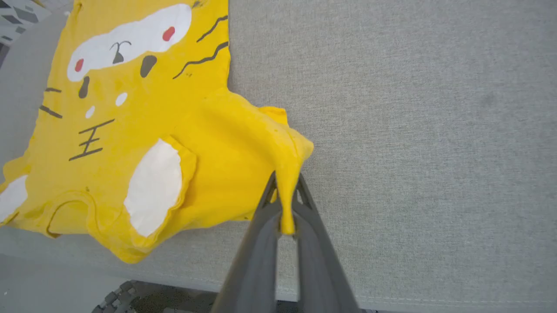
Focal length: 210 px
Going straight from point 447,89 to the shirt at 143,113 covers 30.3cm.
Relative to point 313,102, point 49,70 is further back by 14.1cm.
From where the picture was taken, the shirt at 143,113 is about 23.9cm away.
Out of point 350,204 and point 227,104, closest to the camera is point 227,104.
The range from the camera to point 447,89 is 17.9cm.
The segment joining point 49,70 and point 190,40 has a length of 29.6cm.
